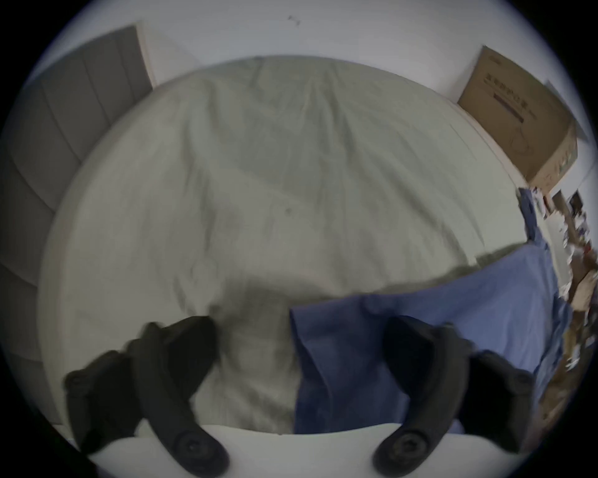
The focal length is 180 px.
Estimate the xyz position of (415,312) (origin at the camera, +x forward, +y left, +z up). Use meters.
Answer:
(0.084, -0.068, -0.043)

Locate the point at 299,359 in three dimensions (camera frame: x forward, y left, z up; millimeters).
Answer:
(72, 0, -57)

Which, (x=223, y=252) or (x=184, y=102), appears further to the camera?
(x=184, y=102)

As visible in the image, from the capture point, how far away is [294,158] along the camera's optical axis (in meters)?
0.122

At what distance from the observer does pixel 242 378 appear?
2.57 inches

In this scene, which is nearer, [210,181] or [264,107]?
[210,181]

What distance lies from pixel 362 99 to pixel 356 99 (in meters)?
0.014

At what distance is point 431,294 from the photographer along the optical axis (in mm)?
85

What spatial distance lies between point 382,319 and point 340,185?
0.087m

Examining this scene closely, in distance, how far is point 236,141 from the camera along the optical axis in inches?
5.16

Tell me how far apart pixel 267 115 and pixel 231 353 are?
0.199 metres

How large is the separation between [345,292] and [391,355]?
4.3cm

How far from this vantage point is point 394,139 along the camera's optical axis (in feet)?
0.485

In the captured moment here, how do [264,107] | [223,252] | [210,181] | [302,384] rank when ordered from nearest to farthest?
[302,384] → [223,252] → [210,181] → [264,107]

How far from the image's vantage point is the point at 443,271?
9.0 cm

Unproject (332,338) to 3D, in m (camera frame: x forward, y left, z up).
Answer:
(0.075, -0.016, -0.047)

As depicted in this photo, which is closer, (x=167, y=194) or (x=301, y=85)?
(x=167, y=194)

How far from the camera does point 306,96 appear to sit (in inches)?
7.12

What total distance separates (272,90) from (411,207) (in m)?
0.233

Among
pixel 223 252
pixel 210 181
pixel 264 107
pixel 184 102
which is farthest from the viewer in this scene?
pixel 184 102

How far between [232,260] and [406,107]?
344mm

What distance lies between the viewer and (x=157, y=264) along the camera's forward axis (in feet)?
0.282

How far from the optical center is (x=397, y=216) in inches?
4.16
